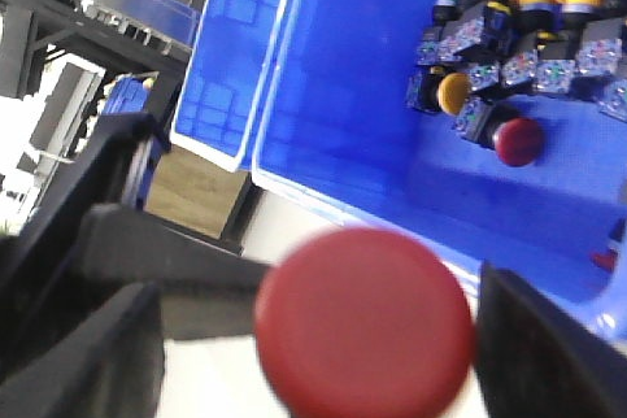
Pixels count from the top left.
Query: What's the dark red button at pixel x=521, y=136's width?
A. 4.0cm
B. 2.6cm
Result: A.
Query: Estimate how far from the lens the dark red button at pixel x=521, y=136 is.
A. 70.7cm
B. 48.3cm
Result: B.
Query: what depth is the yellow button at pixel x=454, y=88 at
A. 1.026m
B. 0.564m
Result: B.
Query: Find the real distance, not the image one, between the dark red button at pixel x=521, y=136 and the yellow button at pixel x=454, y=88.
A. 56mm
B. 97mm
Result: B.
